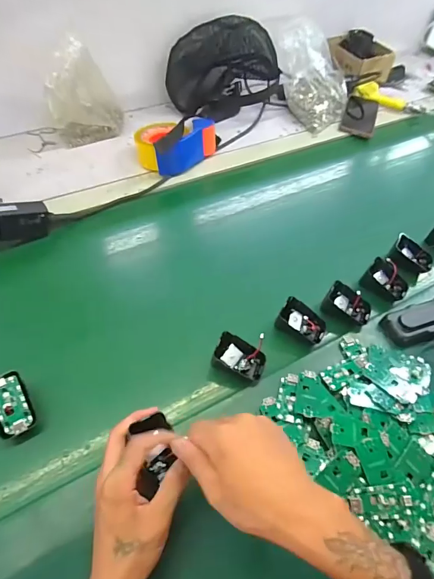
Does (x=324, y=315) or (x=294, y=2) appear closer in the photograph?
(x=324, y=315)

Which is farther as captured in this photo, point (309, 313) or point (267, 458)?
point (309, 313)

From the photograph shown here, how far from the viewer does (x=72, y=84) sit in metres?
0.681

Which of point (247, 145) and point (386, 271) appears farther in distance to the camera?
point (247, 145)

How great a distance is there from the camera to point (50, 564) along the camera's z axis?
36.4cm

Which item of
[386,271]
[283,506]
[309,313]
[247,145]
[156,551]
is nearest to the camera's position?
[283,506]

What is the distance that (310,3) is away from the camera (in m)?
1.361

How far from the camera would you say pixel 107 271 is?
0.654 m

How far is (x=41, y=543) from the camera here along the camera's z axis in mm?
368

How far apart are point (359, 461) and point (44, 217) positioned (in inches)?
21.75

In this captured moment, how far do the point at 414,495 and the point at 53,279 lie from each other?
1.933 ft

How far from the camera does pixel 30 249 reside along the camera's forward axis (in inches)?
23.85

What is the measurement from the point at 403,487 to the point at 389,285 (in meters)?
0.294

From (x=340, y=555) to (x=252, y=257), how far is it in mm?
513

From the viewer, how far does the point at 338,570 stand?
0.253m

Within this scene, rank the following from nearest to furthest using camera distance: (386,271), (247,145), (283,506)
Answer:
(283,506), (386,271), (247,145)

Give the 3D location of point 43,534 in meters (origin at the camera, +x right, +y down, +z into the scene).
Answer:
(-0.175, 0.247, 0.372)

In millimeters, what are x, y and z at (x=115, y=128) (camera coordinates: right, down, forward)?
(-214, -339, 780)

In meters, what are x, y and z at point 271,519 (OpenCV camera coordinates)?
(0.041, 0.170, 0.273)

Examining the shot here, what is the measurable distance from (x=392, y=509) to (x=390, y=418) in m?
0.097

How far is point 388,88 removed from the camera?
102.1 cm

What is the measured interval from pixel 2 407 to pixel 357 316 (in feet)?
1.542

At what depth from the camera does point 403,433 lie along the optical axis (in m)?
0.432
